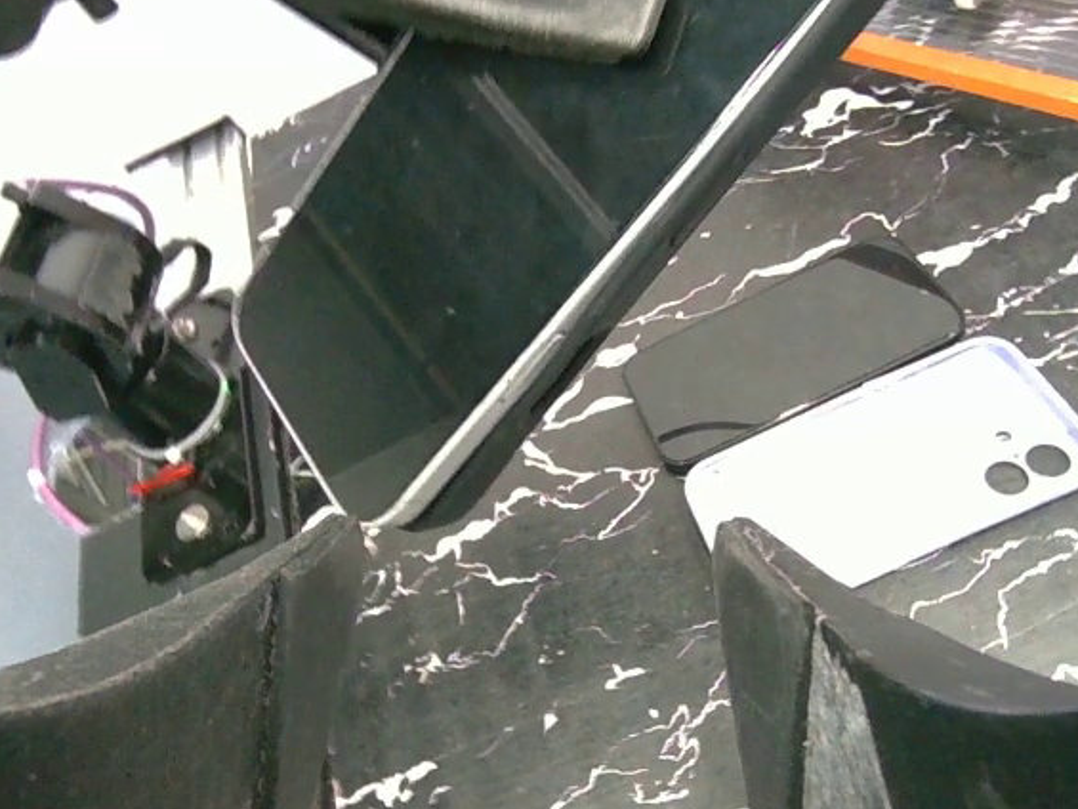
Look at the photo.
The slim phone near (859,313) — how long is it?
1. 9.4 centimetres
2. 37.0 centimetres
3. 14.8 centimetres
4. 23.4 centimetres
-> 3
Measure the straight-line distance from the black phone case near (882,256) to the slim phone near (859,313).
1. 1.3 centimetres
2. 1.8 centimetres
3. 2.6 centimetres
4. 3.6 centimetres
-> 4
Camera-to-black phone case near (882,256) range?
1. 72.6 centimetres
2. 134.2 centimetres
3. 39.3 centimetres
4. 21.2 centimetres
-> 3
